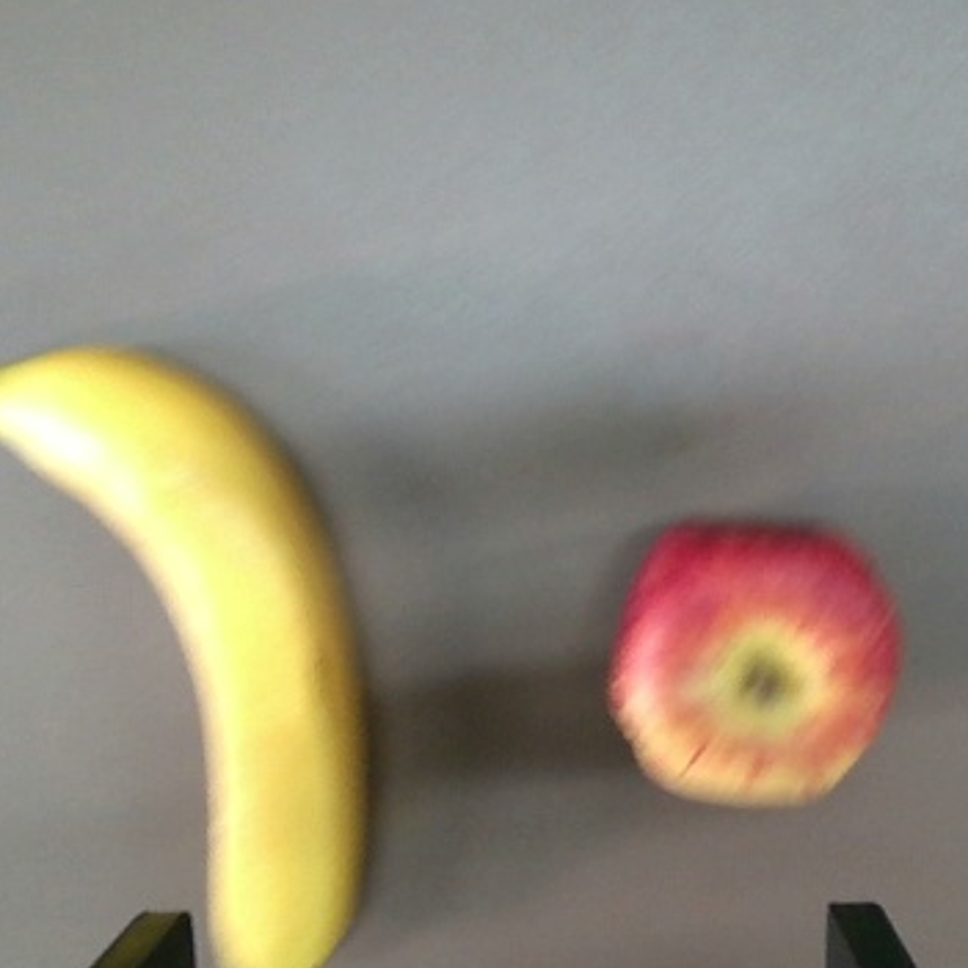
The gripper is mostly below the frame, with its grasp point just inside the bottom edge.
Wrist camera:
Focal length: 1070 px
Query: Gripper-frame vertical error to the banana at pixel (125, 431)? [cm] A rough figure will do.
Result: Up by 8cm
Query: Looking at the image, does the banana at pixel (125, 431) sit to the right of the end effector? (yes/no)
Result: No
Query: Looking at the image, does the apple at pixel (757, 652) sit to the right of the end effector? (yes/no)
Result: Yes
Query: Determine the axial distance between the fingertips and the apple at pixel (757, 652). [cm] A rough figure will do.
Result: 9cm
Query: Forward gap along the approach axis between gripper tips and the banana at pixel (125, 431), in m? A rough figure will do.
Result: 0.11m
